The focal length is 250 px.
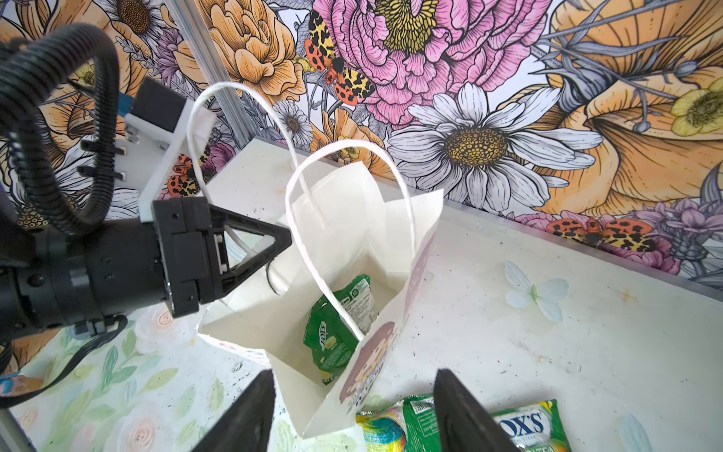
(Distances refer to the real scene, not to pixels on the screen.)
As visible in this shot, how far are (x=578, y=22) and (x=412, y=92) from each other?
21.4 cm

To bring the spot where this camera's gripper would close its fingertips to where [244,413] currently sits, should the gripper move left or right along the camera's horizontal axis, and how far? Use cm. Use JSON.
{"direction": "left", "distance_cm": 3.1}

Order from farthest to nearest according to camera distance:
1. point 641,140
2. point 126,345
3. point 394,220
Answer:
point 126,345, point 641,140, point 394,220

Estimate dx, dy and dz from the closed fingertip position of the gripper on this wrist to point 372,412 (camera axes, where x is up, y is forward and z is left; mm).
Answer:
(-181, 262, -24)

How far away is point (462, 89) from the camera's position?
15.51 inches

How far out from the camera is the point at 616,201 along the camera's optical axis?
406 millimetres

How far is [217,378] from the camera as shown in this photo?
41.6 centimetres

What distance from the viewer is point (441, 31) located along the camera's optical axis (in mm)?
354

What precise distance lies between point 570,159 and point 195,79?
77.2 centimetres

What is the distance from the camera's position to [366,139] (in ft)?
1.85

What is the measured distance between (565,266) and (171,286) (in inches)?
22.79

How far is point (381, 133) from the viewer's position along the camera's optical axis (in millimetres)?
529

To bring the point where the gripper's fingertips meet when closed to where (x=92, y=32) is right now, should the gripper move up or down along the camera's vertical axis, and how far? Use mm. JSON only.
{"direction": "up", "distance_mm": 123}

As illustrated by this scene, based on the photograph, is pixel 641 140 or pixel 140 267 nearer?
pixel 140 267

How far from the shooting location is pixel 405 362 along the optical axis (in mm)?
404

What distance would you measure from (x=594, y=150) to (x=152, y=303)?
0.55m

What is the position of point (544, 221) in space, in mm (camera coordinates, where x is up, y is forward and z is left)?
(27, 498, -373)

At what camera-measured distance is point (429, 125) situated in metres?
0.47

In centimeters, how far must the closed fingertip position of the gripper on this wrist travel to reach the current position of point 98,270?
16.0

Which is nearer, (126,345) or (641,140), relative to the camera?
(641,140)

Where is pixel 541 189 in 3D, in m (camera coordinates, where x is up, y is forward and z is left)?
(0.078, 0.451, -0.333)

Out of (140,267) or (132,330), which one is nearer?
(140,267)

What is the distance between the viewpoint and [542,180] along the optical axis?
43.9 cm

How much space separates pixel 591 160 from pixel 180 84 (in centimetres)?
80.1

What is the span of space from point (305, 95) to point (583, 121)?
0.49 metres

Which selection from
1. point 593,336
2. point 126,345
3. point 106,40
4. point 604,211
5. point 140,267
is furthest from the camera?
point 126,345

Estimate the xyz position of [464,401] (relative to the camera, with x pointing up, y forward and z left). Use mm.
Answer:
(-46, 76, -33)
